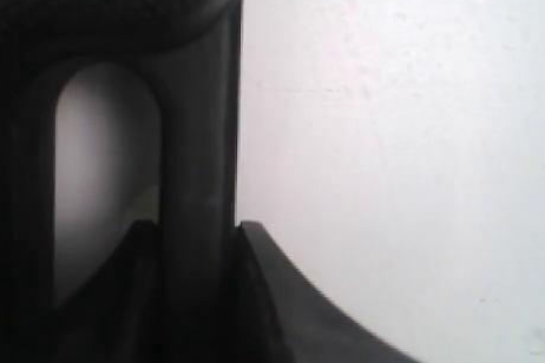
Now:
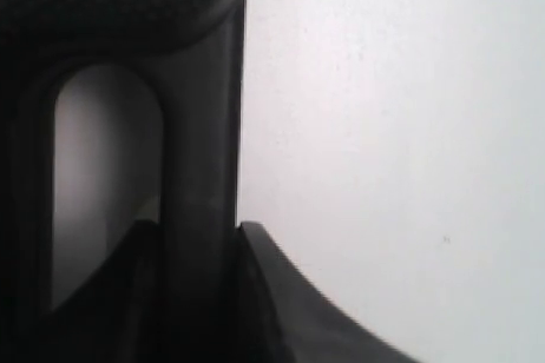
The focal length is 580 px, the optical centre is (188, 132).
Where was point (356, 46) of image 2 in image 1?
out of view
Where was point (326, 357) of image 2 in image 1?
on the gripper
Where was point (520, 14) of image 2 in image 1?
out of view
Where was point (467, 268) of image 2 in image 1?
out of view
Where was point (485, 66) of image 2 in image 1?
out of view
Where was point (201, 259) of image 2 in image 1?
on the gripper
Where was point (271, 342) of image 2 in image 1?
on the gripper
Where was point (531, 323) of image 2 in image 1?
out of view
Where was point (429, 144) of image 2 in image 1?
out of view
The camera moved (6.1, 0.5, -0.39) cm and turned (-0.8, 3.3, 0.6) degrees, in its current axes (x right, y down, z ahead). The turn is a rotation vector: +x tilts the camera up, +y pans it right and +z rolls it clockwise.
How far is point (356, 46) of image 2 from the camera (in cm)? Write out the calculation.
Match in image 1: out of view, so can't triangulate
Depth by eye ≈ 14.6 cm
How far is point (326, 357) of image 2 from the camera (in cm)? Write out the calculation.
Match in image 1: it moves with the camera, so can't triangulate
Depth by eye ≈ 6.8 cm
